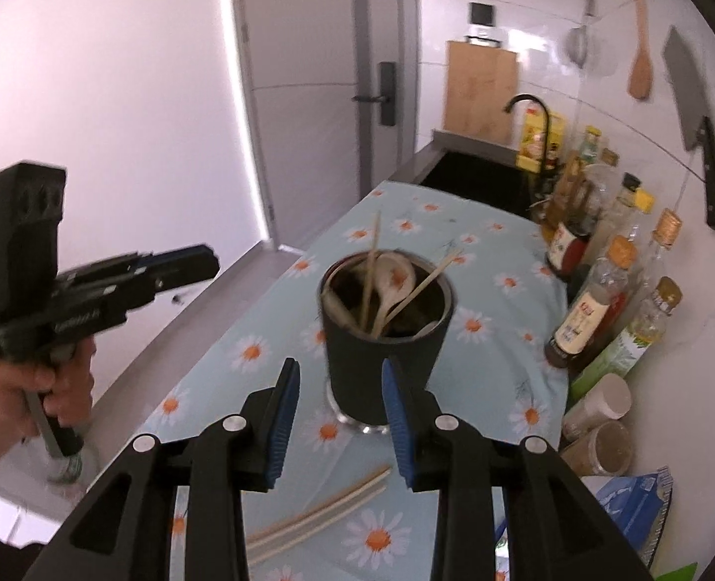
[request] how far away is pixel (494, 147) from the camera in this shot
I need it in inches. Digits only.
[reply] 37.3
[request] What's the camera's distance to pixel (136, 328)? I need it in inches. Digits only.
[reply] 49.0
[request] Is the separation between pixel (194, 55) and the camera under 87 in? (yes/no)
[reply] Yes.
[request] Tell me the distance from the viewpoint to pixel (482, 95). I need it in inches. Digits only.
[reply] 33.2
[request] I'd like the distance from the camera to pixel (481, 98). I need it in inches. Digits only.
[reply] 33.6
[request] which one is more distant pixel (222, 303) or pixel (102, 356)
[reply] pixel (222, 303)
